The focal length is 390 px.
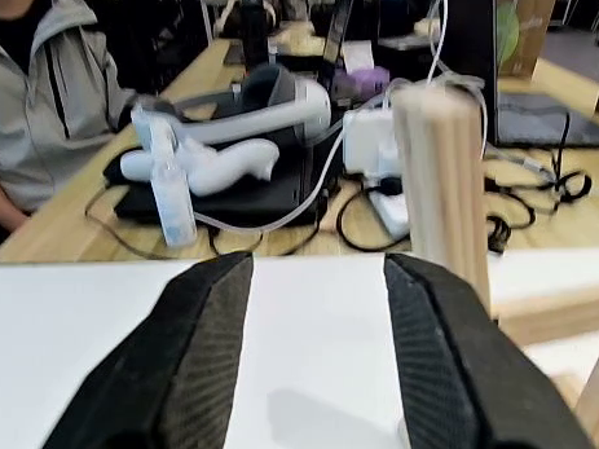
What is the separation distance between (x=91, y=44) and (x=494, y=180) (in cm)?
85.5

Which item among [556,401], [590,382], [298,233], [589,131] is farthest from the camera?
[589,131]

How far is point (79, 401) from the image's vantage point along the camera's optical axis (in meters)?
0.056

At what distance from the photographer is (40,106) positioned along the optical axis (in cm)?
84.7

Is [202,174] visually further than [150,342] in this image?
Yes

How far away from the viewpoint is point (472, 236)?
0.527ft

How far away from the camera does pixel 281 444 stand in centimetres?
27.0

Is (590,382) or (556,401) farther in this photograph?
(590,382)

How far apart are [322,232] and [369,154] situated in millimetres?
130

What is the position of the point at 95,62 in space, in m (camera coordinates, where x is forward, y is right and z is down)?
(0.898, -0.437, -0.344)

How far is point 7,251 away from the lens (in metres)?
0.527

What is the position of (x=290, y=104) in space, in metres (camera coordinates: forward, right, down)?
(0.603, -0.013, -0.179)

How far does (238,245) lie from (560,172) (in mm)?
536

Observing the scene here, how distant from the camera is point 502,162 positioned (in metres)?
0.671

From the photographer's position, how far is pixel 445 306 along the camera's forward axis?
2.57 inches

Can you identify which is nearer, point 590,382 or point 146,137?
point 590,382

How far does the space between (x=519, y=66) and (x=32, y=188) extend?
1.270 m

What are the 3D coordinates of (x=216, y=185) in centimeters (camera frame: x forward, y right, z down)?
(53.4, -11.0, -5.1)

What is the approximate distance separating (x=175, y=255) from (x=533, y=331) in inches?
16.02

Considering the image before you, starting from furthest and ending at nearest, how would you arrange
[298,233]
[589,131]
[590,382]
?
1. [589,131]
2. [298,233]
3. [590,382]

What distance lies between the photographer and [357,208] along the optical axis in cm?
56.4

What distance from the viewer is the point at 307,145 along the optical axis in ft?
2.052

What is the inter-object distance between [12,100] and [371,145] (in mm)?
728
